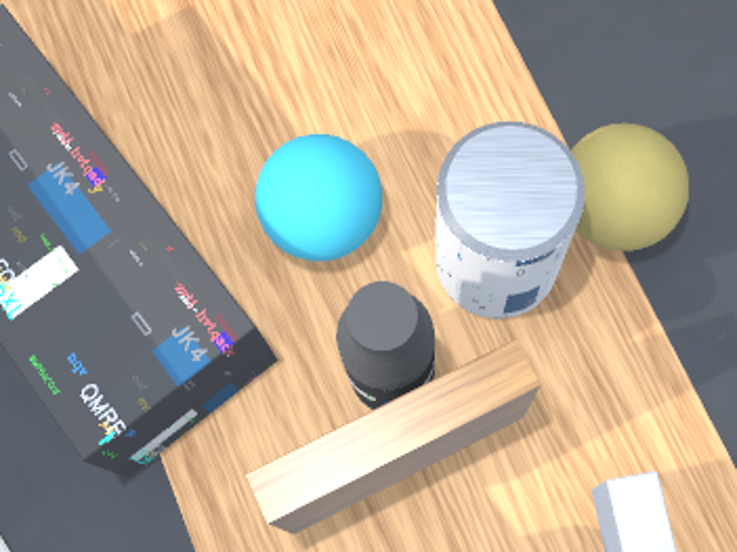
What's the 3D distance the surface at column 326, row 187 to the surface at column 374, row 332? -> roughly 11.3 centimeters
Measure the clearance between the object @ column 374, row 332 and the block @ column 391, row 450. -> roughly 0.7 centimeters
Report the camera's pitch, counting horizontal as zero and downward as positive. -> roughly 75°
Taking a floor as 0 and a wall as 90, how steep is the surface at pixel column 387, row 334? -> roughly 1°
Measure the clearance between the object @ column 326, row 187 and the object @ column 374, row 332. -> roughly 3.8 centimeters
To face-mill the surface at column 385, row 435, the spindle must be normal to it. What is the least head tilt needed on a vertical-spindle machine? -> roughly 0°
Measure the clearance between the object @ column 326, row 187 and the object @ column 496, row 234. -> roughly 3.1 centimeters
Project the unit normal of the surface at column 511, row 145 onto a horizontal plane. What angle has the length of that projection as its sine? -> roughly 0°
